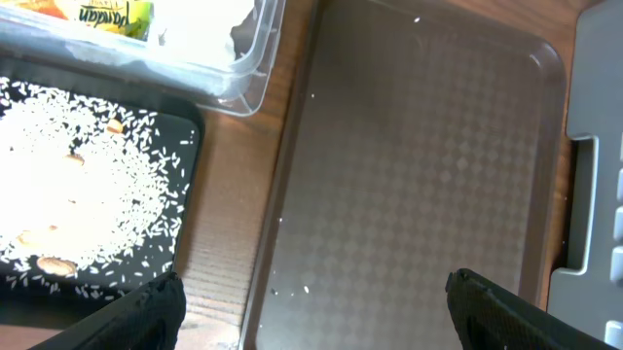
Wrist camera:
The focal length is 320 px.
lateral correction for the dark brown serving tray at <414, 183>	Right.
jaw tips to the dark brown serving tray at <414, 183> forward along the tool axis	8.7 inches.
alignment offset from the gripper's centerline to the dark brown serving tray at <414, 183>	Right by 4.1 inches; down by 3.1 inches.
